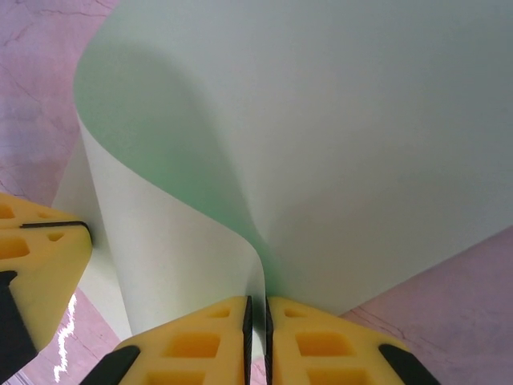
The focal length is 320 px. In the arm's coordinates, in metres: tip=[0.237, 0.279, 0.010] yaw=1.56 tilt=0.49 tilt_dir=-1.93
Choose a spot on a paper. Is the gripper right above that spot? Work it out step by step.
Paper: pixel (320, 136)
Going straight down, the gripper lands at: (258, 311)
Error right in the picture ≈ 0.016 m
Error up in the picture ≈ 0.051 m
Picture right, in the arm's axes = (cos(yaw), sin(yaw)) = (cos(1.56), sin(1.56)) = (0.011, 1.000)
Picture up, in the arm's axes = (-sin(yaw), cos(yaw)) = (-1.000, 0.011)
Move = error right × picture right + error up × picture up = 0.016 × (0.011, 1.000) + 0.051 × (-1.000, 0.011) = (-0.051, 0.017) m
Target = tip + move = (0.237, 0.279) + (-0.051, 0.017) = (0.186, 0.296) m
Distance to move = √((-0.051)² + 0.017²) = 0.054 m
Lined up (within 0.02 m)? 0.054 ≥ 0.02, so no
